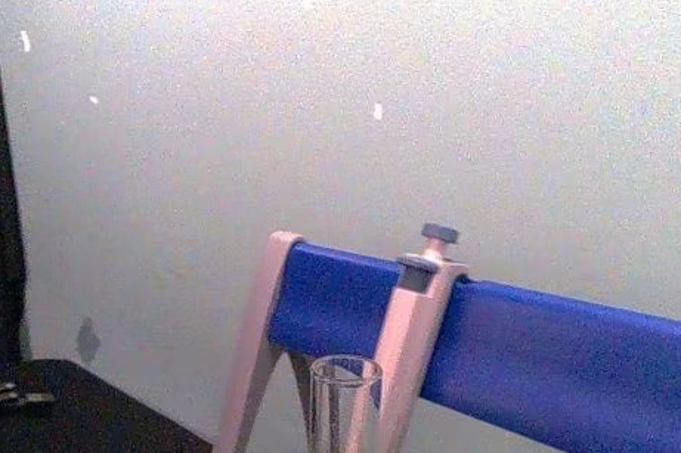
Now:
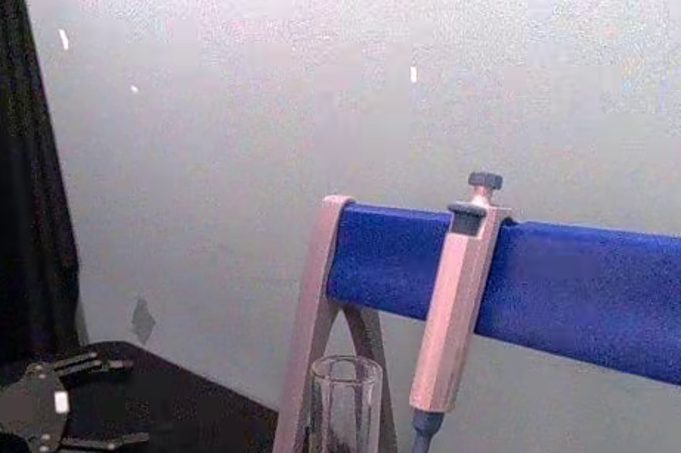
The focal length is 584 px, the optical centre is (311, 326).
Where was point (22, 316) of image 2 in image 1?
out of view
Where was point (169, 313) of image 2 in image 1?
[113, 335]
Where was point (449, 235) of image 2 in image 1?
[398, 288]
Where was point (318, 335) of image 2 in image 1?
[256, 379]
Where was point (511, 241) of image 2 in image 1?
[464, 300]
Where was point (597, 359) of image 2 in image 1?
[547, 438]
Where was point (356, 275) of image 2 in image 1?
[299, 319]
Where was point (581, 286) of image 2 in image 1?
[534, 357]
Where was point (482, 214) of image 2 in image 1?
[433, 270]
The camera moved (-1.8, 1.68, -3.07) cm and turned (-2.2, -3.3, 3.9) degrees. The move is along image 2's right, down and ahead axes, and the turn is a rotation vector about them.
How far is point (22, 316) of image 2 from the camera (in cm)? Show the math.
Match in image 1: out of view, so can't triangulate
Estimated depth ≈ 98.8 cm
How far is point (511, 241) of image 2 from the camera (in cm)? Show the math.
Match in image 1: (464, 300)
Lens distortion: small
Without the rotation = (464, 300) rotated by (2.2, 3.3, -3.9) degrees = (498, 265)
Shift in y = 265 − 241 = 24 px
Pixels from centre = 265 − 326 = -61 px
Depth = (focal length × move down − pixels from centre × move ahead) ÷ shift = (584 × 1.68 − (-61) × (-3.07)) ÷ 24 = (981.12 − 187.27) ÷ 24 = 793.85 ÷ 24 = 33.1 cm
